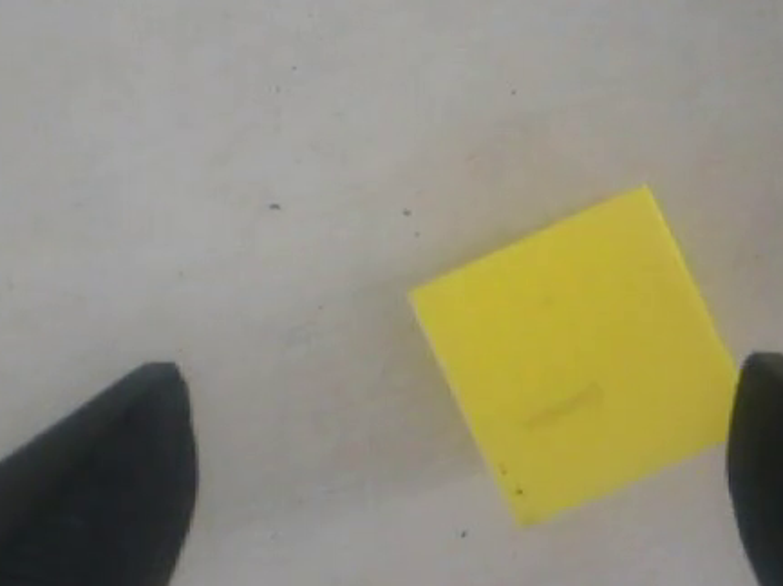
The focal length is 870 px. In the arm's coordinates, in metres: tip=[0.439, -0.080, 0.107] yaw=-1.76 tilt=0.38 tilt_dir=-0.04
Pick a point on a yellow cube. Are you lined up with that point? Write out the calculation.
Yellow cube: pixel (586, 364)
Spot straight below the gripper: (461, 389)
Offset right in the image ≈ 0.027 m
Offset up in the image ≈ 0.006 m
Image right, in the arm's axes = (cos(yaw), sin(yaw)) = (cos(-1.76), sin(-1.76)) = (-0.188, -0.982)
Image up, in the arm's axes = (-sin(yaw), cos(yaw)) = (0.982, -0.188)
Move = offset right · image right + offset up · image up = 0.027 · (-0.188, -0.982) + 0.006 · (0.982, -0.188) = (0.001, -0.028) m
Goal = tip + move = (0.439, -0.080) + (0.001, -0.028) = (0.440, -0.108) m
Distance to move = √(0.001² + (-0.028)²) = 0.028 m
Lined up (within 0.02 m)? 0.028 ≥ 0.02, so no
